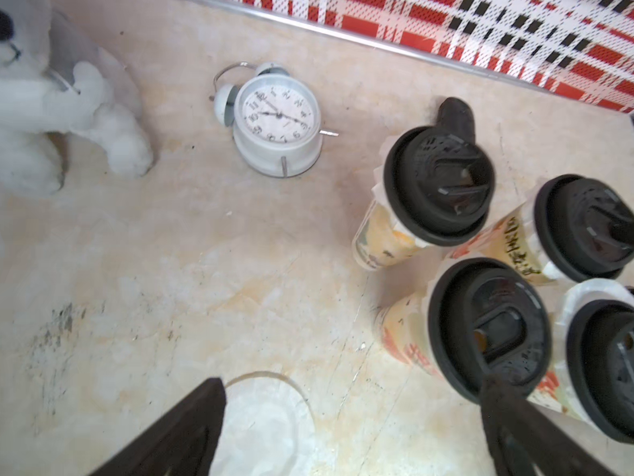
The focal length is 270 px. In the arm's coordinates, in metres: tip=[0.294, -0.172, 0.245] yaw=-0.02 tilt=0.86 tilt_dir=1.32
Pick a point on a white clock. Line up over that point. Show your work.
White clock: pixel (277, 122)
Where the gripper would land: (298, 361)
Error right in the picture ≈ -0.048 m
Error up in the picture ≈ 0.260 m
Picture right, in the arm's axes = (cos(yaw), sin(yaw)) = (cos(-0.02), sin(-0.02)) = (1.000, -0.020)
Picture up, in the arm's axes = (-sin(yaw), cos(yaw)) = (0.020, 1.000)
Move = error right · picture right + error up · picture up = -0.048 · (1.000, -0.020) + 0.260 · (0.020, 1.000) = (-0.043, 0.261) m
Target = tip + move = (0.294, -0.172) + (-0.043, 0.261) = (0.251, 0.089) m
Length of the move = √((-0.043)² + 0.261²) = 0.265 m
Already lined up (within 0.02 m)? 0.265 ≥ 0.02, so no
